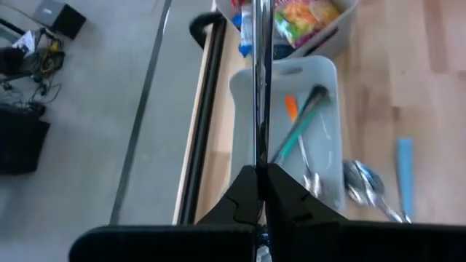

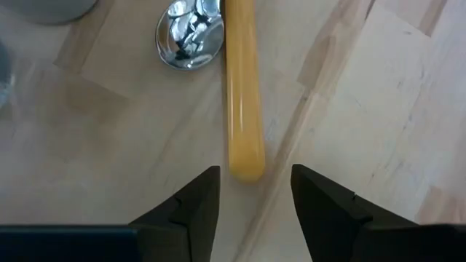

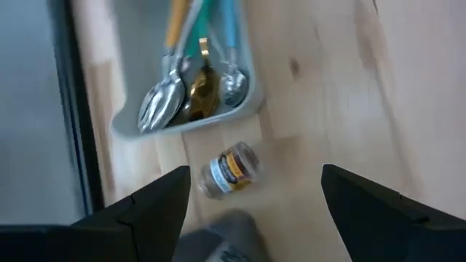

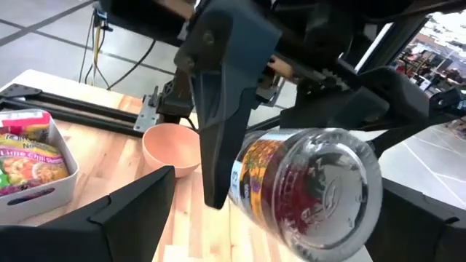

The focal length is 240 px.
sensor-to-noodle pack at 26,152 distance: 373 mm
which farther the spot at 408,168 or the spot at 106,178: the spot at 408,168
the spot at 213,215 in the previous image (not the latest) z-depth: 266 mm
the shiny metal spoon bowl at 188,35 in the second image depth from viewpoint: 107 mm
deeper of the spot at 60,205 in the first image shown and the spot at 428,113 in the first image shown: the spot at 60,205 in the first image shown
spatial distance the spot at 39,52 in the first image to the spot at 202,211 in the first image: 3127 mm
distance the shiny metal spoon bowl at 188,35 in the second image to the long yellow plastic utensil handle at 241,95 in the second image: 37 mm
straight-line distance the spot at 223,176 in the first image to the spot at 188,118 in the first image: 1186 mm
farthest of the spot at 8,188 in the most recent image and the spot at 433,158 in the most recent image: the spot at 433,158 in the most recent image
